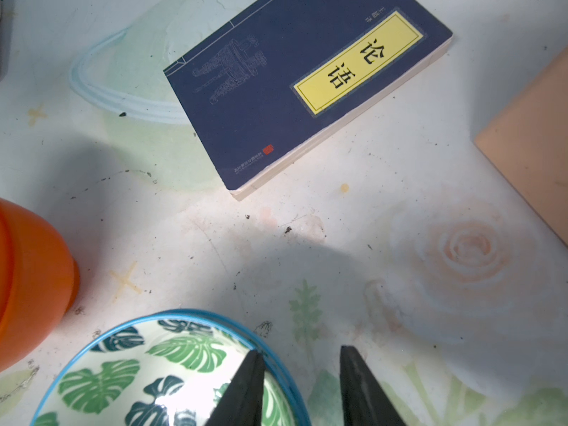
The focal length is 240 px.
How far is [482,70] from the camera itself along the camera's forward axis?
166mm

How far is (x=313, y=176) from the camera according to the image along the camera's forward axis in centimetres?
17.5

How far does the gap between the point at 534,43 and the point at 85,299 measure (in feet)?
1.22

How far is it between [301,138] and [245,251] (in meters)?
0.09

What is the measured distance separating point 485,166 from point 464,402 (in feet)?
0.45

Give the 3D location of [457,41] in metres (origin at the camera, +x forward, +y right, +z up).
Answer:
(0.174, 0.129, 0.118)

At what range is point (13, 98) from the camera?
25.3cm

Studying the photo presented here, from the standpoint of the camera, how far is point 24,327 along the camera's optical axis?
0.14 meters

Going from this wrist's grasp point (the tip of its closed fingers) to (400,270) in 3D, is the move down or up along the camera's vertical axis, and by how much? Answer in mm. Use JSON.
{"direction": "up", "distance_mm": 18}

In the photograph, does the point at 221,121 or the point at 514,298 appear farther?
the point at 221,121

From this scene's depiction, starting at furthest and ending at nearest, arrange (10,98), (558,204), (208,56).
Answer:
(10,98)
(208,56)
(558,204)

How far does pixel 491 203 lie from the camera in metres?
0.15

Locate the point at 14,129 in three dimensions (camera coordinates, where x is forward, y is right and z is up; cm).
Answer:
(24.4, -25.7, 7.4)

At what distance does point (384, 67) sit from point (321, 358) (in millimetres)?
189

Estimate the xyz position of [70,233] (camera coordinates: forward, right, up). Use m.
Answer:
(0.206, -0.176, -0.016)

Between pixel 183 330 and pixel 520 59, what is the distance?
0.875 ft

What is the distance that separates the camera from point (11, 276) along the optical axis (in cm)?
13.2

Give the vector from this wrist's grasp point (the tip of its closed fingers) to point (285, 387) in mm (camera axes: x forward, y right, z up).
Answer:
(2, -4, -13)

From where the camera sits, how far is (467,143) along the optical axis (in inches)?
6.25

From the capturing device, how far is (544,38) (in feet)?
0.53

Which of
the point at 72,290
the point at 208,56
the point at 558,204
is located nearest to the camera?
the point at 558,204

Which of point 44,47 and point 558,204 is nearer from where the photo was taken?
point 558,204

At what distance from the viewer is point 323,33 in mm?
184

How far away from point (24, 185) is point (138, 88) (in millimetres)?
130

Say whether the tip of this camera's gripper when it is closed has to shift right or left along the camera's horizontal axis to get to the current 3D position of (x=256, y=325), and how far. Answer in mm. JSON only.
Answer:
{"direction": "left", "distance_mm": 24}

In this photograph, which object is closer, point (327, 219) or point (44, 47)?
point (327, 219)

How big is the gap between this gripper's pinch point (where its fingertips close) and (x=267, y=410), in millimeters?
59
